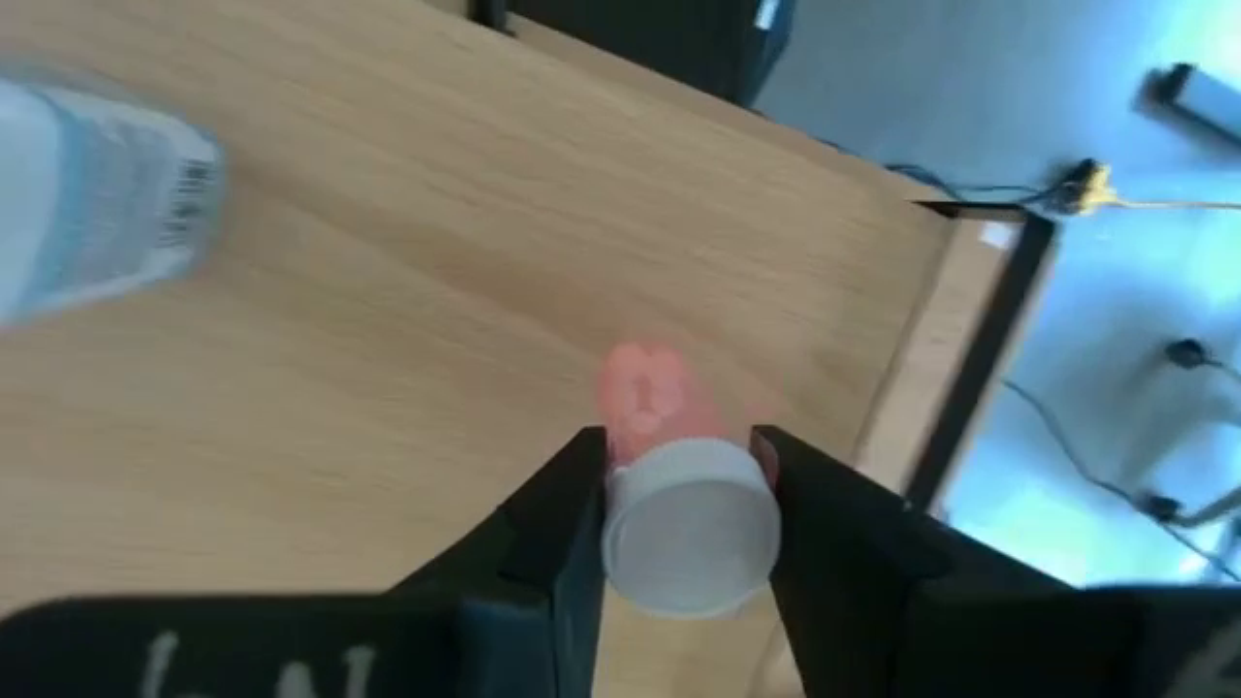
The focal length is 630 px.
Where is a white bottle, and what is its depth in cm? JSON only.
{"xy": [109, 167], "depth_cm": 9.8}
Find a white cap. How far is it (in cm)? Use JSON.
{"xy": [691, 526], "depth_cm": 8.3}
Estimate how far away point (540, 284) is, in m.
0.16
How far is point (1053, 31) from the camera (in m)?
1.13
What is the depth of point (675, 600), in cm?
8.6
